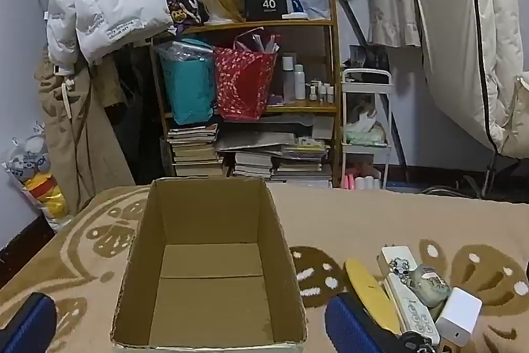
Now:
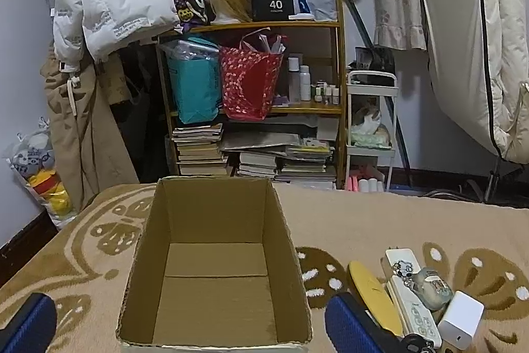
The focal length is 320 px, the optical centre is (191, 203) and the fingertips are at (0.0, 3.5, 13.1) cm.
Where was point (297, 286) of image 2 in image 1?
[291, 285]
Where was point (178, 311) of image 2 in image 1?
[173, 313]
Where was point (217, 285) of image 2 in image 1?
[213, 285]
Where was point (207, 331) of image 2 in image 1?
[202, 332]
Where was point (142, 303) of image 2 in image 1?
[136, 305]
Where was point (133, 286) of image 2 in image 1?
[127, 288]
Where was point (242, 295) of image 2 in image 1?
[237, 295]
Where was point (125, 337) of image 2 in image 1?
[120, 339]
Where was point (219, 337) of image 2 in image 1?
[214, 337]
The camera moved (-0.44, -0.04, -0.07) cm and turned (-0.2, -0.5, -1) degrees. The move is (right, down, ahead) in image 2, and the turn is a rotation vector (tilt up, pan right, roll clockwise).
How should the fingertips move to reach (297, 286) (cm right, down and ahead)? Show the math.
Same point in image 1: (291, 285)
Lens distortion: small
Without the rotation = (291, 285) rotated by (0.2, 0.5, 1) degrees = (293, 286)
Parallax in x = 293 - 297 = -4 px, too small to triangulate
Depth: about 24.4 cm
Right of the camera: about 8.7 cm
Down from the camera: about 6.7 cm
From the fingertips = (right, down, depth) - fingertips = (8.7, 6.7, 24.4) - (0.0, 3.5, 13.1) = (8.7, 3.2, 11.3) cm
Between the fingers? no
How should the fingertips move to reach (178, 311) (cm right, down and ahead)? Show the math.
Same point in image 1: (173, 313)
Lens distortion: small
Without the rotation = (173, 313) rotated by (0.2, 0.5, 1) degrees = (174, 311)
Parallax in x = 174 - 178 = -4 px, too small to triangulate
Depth: about 35.7 cm
Right of the camera: about -1.5 cm
Down from the camera: about 12.6 cm
From the fingertips = (right, down, depth) - fingertips = (-1.5, 12.6, 35.7) - (0.0, 3.5, 13.1) = (-1.5, 9.1, 22.6) cm
Between the fingers? no
